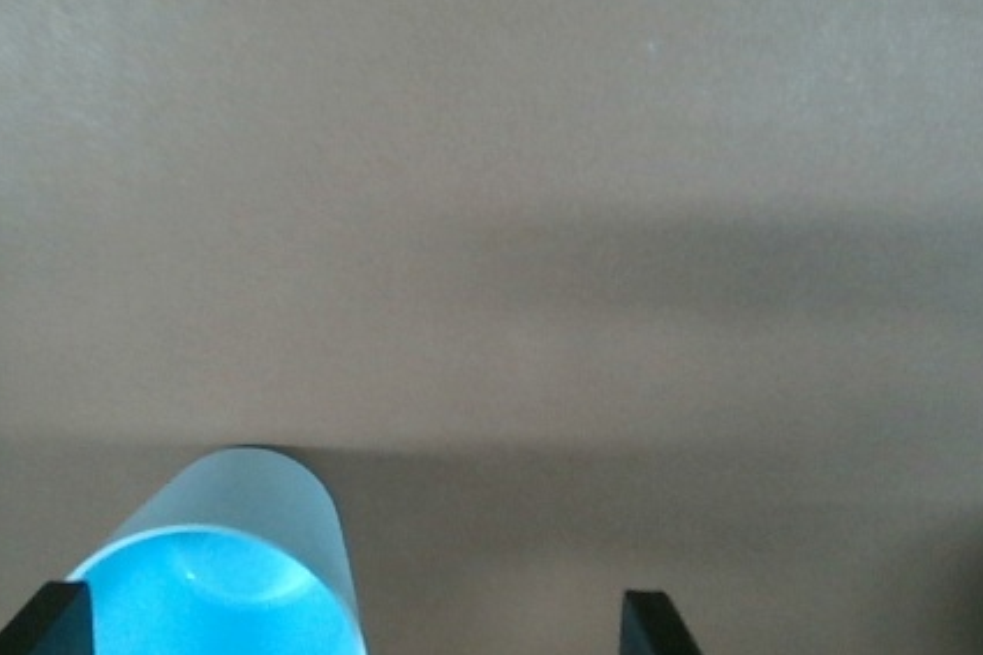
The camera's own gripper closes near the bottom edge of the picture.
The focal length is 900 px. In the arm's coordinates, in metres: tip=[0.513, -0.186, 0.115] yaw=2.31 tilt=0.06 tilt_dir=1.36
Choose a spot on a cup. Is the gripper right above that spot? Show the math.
Cup: pixel (230, 649)
Going straight down, the gripper lands at: (368, 444)
Gap right in the image ~ -0.042 m
Gap up in the image ~ -0.054 m
Image right, in the arm's axes = (cos(yaw), sin(yaw)) = (cos(2.31), sin(2.31)) = (-0.674, 0.739)
Image up, in the arm's axes = (-sin(yaw), cos(yaw)) = (-0.739, -0.674)
Move = gap right * image right + gap up * image up = -0.042 * (-0.674, 0.739) + (-0.054) * (-0.739, -0.674) = (0.068, 0.005) m
Target = tip + move = (0.513, -0.186) + (0.068, 0.005) = (0.581, -0.181) m
Distance to move = sqrt(0.068**2 + 0.005**2) = 0.068 m
Lined up (within 0.02 m)? 0.068 >= 0.02, so no
